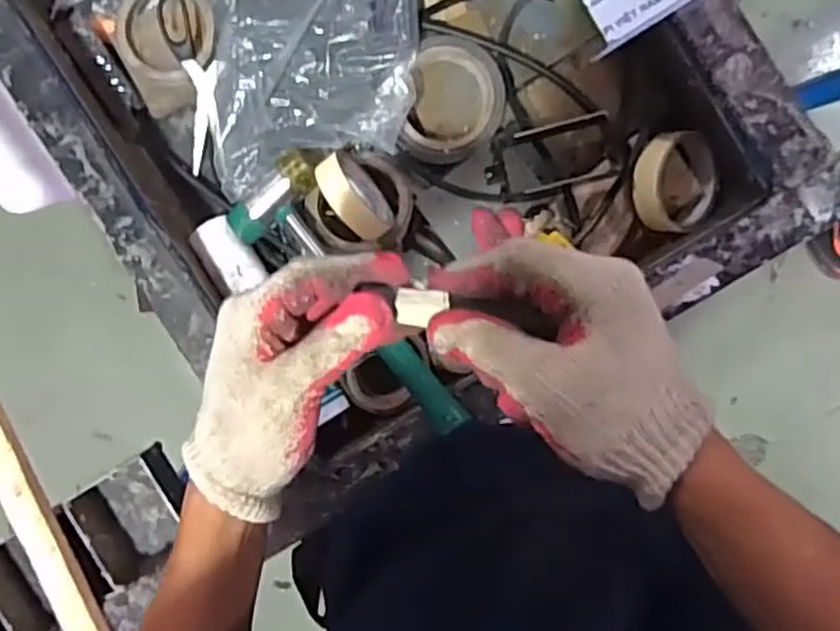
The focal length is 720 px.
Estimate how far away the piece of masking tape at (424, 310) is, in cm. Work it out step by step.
Opposite edges: (394, 306), (450, 306)
Physical span ≈ 2.9 cm
Apparent span = 450 - 394 = 56 px
Depth = focal length × physical span / apparent span = 720 × 2.9 / 56 = 37.3 cm
